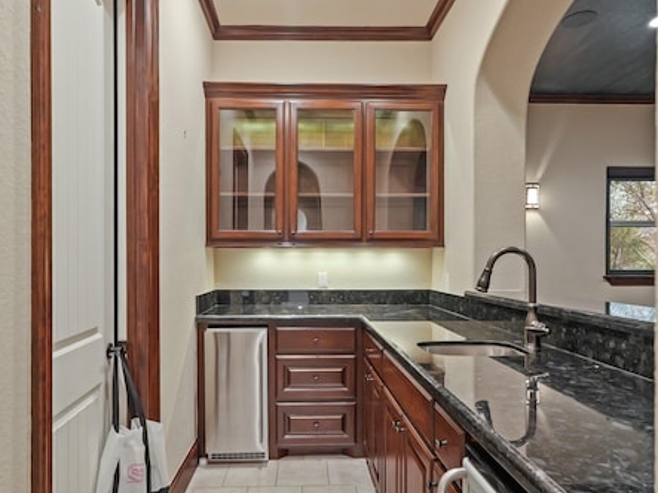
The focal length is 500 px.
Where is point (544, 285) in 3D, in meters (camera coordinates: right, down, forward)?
(2.15, 0.40, 5.10)

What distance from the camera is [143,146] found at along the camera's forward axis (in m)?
2.05

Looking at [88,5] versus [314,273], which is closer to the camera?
[88,5]

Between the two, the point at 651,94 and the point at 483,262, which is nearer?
the point at 483,262

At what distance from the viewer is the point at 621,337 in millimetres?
1585

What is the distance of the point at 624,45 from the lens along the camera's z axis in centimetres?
392

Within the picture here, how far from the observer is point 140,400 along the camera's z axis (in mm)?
1962

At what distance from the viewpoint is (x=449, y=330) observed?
8.11ft

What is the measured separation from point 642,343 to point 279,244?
2336mm

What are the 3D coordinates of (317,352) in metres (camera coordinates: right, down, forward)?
(-0.08, 0.67, 3.16)

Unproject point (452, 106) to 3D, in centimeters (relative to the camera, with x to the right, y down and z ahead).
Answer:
(80, -91, 330)

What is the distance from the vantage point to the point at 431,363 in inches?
65.8

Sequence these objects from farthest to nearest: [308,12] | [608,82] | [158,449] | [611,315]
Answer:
[608,82]
[308,12]
[158,449]
[611,315]

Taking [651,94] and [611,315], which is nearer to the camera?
[611,315]

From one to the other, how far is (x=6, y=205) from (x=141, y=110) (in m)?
1.13

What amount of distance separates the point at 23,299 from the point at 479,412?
106 cm

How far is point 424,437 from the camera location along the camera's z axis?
161 cm

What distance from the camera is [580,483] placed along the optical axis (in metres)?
0.79

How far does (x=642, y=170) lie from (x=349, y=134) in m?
3.42

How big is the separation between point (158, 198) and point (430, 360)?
1330 mm

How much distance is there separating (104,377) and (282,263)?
1.99 meters

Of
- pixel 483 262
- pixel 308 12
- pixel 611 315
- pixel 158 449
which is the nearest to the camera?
pixel 611 315

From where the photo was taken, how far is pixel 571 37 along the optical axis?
377cm
